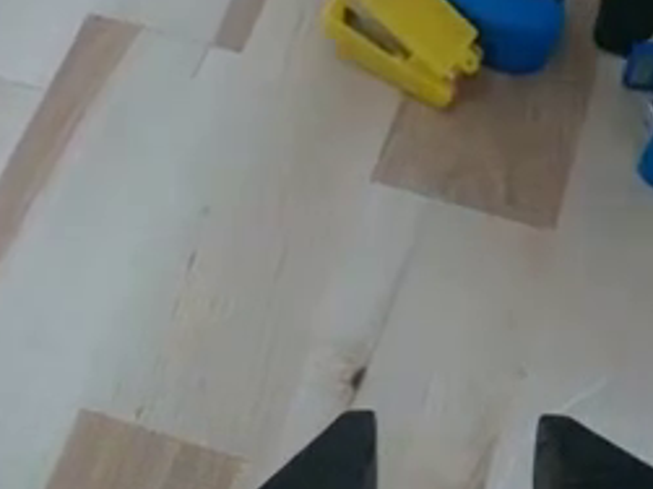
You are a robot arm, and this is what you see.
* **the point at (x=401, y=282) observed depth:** 19.9 cm
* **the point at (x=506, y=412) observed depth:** 18.4 cm
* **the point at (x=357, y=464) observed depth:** 8.7 cm
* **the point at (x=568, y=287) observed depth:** 19.6 cm
